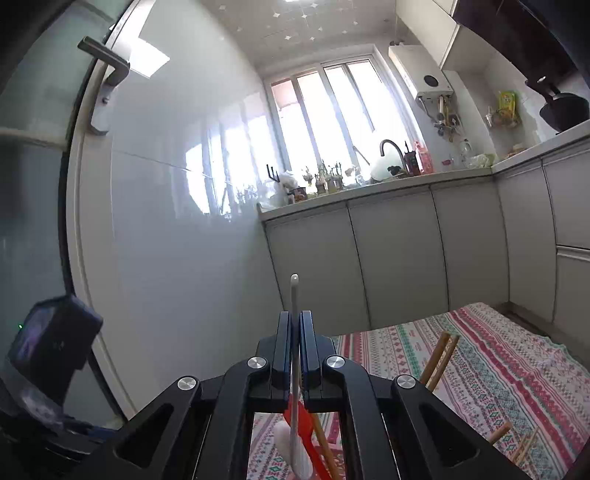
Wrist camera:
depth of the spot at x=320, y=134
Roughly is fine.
About 1.65 m
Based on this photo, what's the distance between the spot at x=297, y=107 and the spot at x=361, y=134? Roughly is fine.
About 0.63 m
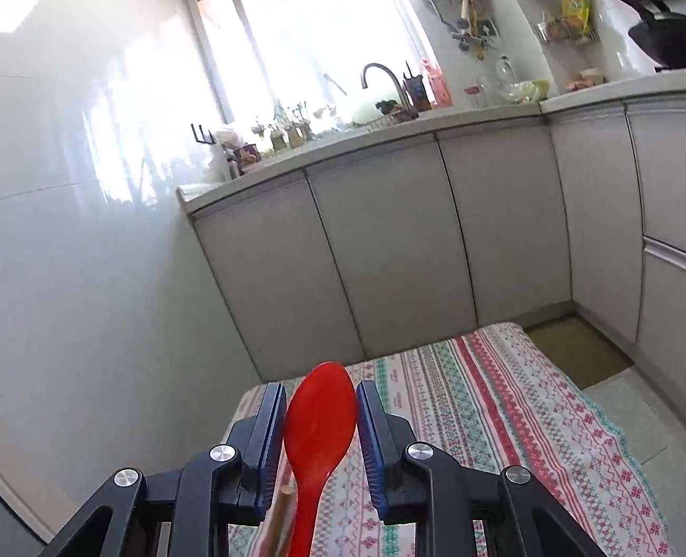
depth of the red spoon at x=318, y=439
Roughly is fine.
About 0.09 m
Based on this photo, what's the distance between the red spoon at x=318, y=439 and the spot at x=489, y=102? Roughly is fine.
About 1.61 m
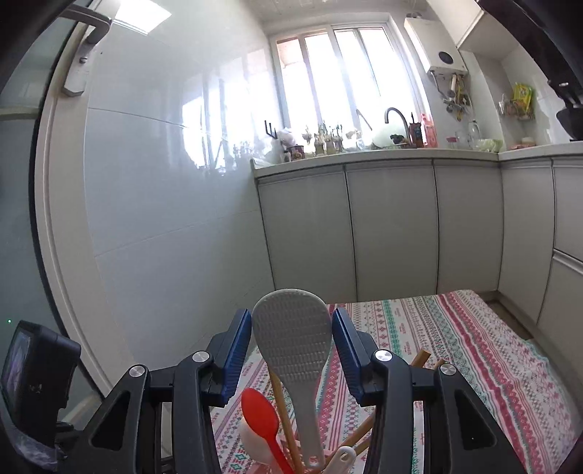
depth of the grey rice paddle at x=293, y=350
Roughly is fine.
About 0.11 m
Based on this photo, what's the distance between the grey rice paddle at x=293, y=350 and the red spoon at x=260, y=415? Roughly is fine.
About 0.08 m
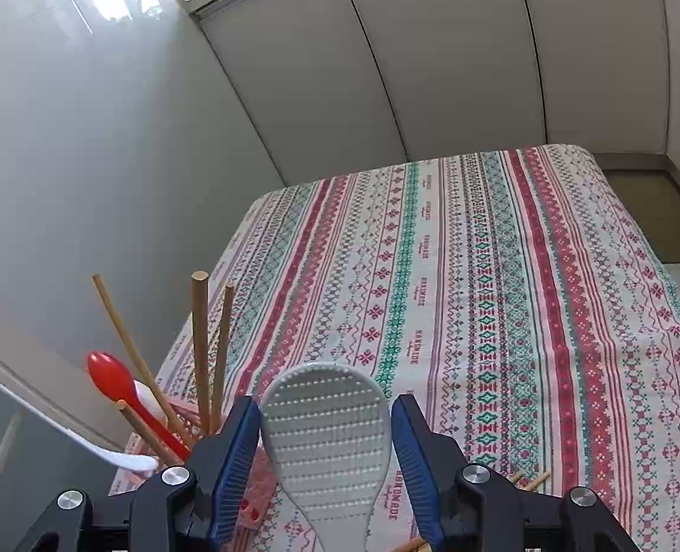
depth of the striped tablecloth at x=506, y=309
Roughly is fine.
About 0.34 m
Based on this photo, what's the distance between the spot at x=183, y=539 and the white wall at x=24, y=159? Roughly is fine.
About 0.64 m
